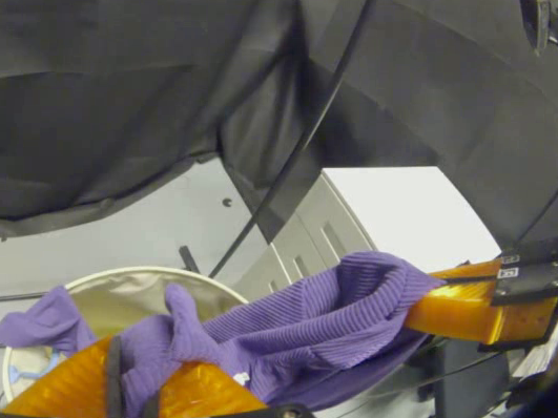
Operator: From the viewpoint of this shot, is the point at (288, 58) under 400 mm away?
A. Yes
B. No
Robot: B
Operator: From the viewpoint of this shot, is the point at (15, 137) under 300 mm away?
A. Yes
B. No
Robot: B
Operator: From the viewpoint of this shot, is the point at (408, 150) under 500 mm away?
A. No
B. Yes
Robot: A
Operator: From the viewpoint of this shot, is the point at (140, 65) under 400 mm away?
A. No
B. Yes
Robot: A
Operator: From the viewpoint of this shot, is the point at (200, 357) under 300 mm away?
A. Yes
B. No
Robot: A
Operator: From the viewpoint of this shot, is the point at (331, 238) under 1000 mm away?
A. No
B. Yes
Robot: B
